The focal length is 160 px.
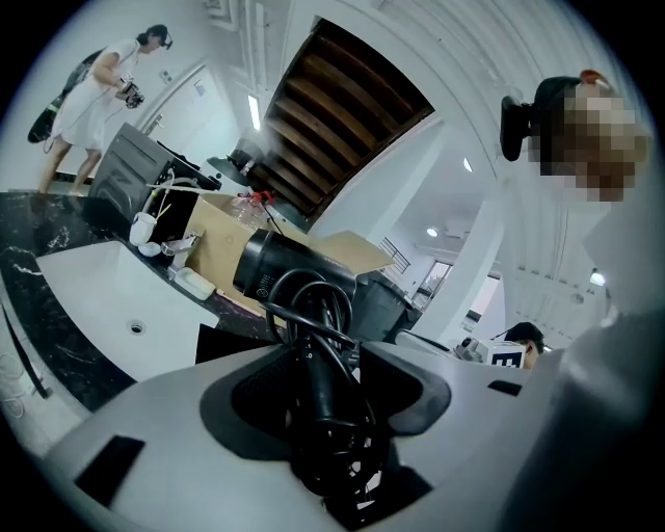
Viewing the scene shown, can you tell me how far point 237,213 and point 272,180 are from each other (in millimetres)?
1891

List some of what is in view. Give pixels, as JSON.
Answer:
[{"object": "hair dryer", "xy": [301, 281]}]

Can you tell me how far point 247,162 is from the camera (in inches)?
52.00

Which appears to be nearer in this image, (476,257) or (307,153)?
(476,257)

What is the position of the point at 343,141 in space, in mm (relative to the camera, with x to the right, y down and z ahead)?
(138, -1415, 1507)

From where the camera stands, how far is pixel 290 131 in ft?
4.935

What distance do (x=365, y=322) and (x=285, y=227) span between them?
2.762 ft

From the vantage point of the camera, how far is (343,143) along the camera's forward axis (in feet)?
4.971

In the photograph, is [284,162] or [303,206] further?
[303,206]

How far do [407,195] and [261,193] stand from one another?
0.877 metres

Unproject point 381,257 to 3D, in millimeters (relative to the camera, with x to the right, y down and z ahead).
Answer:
(212, -37, 639)

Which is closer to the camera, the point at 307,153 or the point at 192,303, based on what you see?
the point at 192,303

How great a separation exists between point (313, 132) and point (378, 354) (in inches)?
81.18

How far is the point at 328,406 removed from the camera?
0.082 meters

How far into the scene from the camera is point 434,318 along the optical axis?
1.067 m

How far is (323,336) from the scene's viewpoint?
0.342ft

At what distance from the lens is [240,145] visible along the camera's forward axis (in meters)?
1.263

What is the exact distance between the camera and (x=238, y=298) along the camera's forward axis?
51.4 cm
